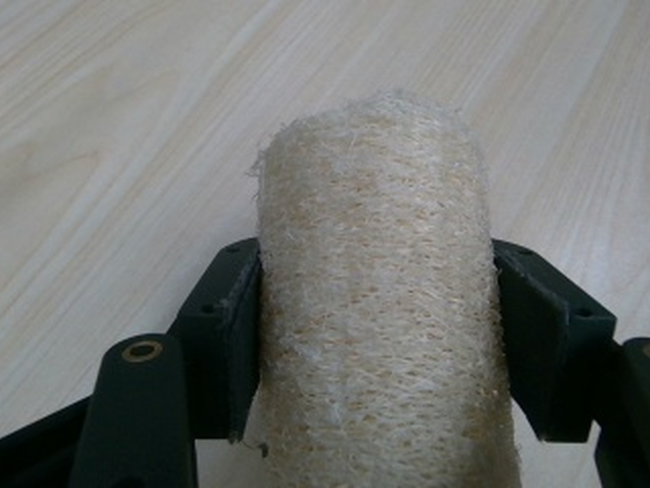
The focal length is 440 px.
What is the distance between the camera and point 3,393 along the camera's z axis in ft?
0.400

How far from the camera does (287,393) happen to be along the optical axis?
0.063 metres

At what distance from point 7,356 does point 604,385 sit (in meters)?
0.146

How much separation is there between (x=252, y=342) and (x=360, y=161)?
0.035 m

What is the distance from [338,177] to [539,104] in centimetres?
13.2

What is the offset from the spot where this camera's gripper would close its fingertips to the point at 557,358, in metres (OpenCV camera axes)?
(0.023, 0.011, -0.046)

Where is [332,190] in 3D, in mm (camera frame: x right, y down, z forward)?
(1, -8, 66)

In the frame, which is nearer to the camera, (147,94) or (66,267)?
(66,267)

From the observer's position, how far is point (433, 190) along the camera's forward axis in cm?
6.6

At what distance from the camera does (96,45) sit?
16.5cm

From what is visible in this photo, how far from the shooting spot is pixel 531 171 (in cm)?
15.3

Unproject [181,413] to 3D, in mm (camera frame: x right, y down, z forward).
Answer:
(-17, 21, 54)

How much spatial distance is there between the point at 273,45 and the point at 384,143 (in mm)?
122

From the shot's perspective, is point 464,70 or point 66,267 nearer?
point 66,267

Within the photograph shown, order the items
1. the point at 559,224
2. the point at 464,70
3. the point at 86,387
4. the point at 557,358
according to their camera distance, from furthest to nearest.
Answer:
the point at 464,70 > the point at 559,224 > the point at 86,387 > the point at 557,358

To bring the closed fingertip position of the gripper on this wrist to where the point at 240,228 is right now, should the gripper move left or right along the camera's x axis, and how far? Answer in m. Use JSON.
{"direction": "left", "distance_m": 0.040}

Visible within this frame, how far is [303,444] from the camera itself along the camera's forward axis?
0.059m

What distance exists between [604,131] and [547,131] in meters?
0.022

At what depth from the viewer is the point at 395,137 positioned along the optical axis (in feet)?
0.219

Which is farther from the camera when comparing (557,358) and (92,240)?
(92,240)

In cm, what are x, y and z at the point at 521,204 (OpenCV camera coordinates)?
(6.7, -1.3, 14.8)

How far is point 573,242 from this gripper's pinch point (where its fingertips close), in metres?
0.077

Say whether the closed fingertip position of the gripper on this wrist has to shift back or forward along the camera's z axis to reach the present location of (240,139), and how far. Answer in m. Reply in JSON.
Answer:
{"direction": "forward", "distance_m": 0.041}

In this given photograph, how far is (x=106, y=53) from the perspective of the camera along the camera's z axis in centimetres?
16.4

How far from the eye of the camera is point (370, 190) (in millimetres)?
64

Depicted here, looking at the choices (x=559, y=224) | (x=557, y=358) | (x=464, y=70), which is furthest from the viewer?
(x=464, y=70)
